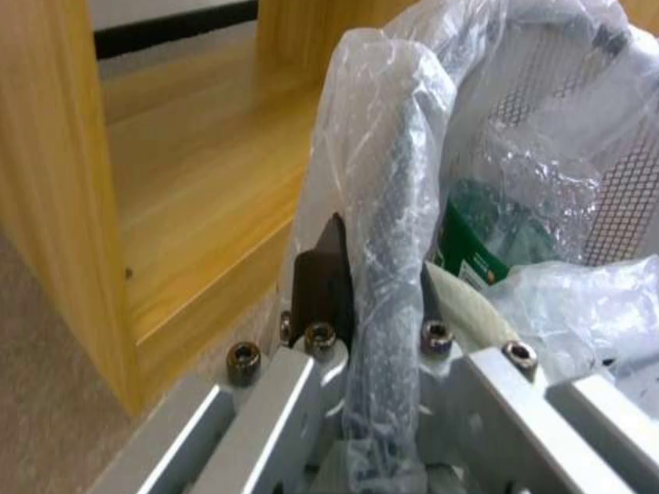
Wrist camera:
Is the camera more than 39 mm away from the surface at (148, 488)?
Yes
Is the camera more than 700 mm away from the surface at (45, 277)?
No
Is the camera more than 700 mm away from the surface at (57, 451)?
No
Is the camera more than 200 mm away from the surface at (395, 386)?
No
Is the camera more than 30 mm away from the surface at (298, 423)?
Yes
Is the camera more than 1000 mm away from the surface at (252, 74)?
No
